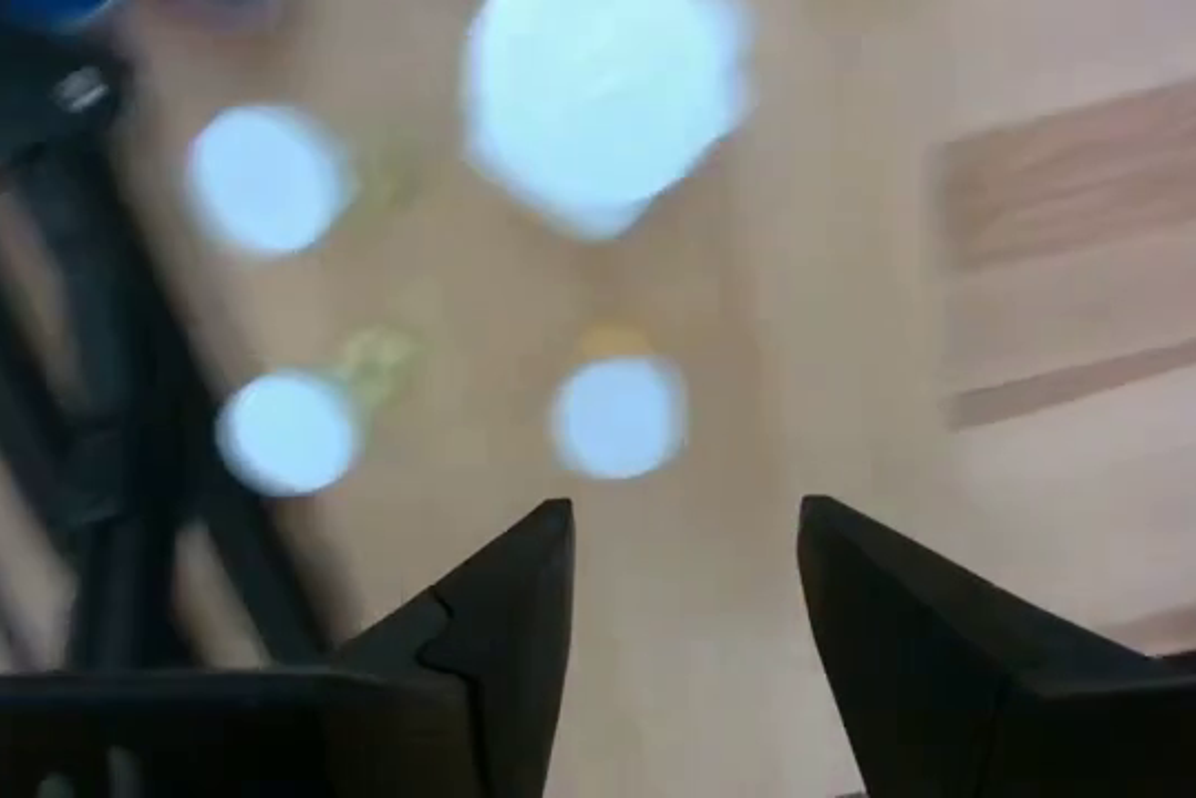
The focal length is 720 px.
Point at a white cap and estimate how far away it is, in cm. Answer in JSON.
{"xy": [286, 424], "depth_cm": 14.8}
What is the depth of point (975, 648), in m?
0.06
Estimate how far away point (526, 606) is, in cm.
7.3
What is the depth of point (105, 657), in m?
0.19
